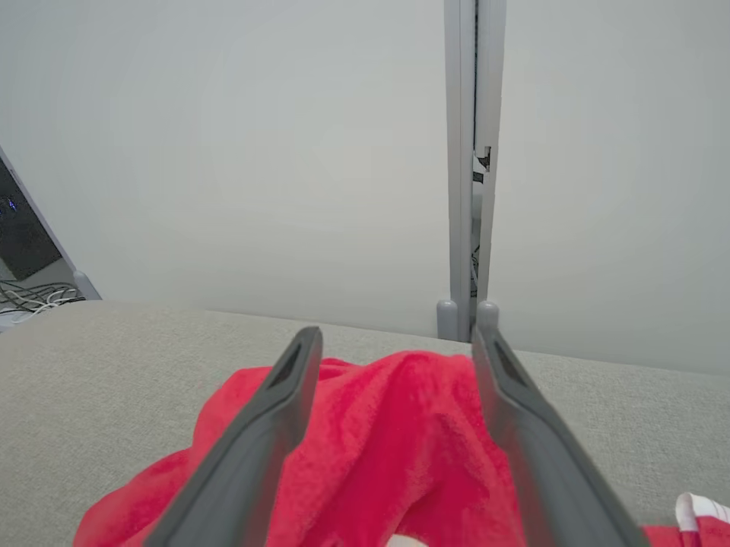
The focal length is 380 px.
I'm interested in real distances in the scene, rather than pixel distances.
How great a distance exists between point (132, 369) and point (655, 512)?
476 millimetres

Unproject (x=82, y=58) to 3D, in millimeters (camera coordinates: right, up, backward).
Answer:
(-472, 359, -669)

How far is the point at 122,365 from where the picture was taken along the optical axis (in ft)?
1.37

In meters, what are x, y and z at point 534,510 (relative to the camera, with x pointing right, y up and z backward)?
(0.030, -0.042, -0.061)

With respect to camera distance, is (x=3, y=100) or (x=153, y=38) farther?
(x=3, y=100)

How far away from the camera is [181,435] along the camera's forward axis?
314mm

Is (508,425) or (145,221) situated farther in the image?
(145,221)

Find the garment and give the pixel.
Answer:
(393, 455)

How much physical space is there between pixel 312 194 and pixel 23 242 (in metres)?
1.57

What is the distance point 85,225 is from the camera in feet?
2.95

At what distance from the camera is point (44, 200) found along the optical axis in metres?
0.91

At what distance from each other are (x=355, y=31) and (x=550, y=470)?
0.56 metres

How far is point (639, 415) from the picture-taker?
0.28 m

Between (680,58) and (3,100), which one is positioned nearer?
(680,58)

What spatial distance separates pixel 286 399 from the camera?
0.259 ft

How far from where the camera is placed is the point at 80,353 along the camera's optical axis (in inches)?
17.84

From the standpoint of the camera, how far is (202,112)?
0.64 metres

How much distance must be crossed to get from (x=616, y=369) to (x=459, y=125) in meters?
0.36
